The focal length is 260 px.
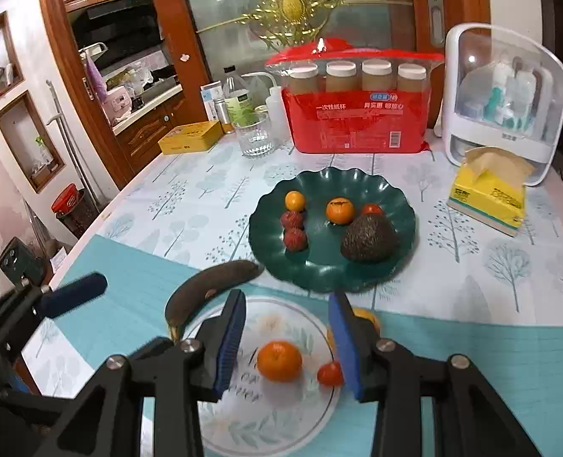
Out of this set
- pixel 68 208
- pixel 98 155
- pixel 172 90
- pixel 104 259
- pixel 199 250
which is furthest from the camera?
pixel 172 90

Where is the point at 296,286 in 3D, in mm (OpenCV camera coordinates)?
(19, 75, 323)

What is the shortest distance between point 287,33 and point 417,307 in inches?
26.22

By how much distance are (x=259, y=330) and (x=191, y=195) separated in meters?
0.339

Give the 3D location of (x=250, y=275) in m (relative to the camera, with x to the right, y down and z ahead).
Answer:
(-0.041, 0.062, 0.336)

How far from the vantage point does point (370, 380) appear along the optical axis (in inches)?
2.62

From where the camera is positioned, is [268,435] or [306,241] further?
[306,241]

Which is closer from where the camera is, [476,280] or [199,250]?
[476,280]

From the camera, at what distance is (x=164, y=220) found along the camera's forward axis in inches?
18.80

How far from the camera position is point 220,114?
0.672 meters

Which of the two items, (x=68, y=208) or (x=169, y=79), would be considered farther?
(x=169, y=79)

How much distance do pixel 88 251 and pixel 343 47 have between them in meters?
0.672

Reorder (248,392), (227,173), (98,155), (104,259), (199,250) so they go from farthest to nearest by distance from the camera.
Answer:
1. (98,155)
2. (227,173)
3. (104,259)
4. (199,250)
5. (248,392)

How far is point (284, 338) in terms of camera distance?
0.277m

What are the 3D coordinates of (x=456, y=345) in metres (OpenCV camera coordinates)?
(0.196, 0.132, 0.219)

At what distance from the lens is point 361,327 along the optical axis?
0.289 ft

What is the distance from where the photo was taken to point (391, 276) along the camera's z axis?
30.3 centimetres

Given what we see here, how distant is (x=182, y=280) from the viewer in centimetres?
36.5

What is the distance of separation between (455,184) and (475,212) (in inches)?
2.24

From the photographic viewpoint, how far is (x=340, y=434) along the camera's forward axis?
189 millimetres

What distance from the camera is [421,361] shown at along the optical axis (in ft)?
0.228

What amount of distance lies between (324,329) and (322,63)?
1.407ft

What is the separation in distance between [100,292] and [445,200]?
1.553ft
